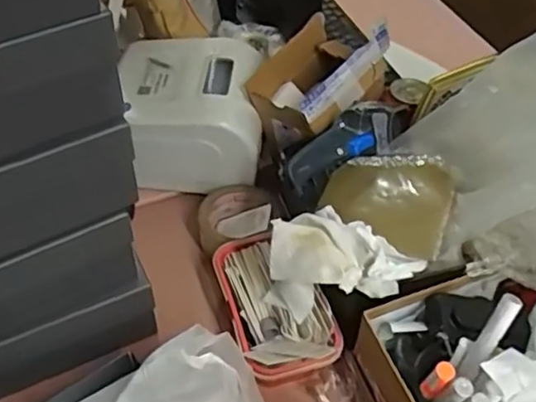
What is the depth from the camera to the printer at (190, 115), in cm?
82.9
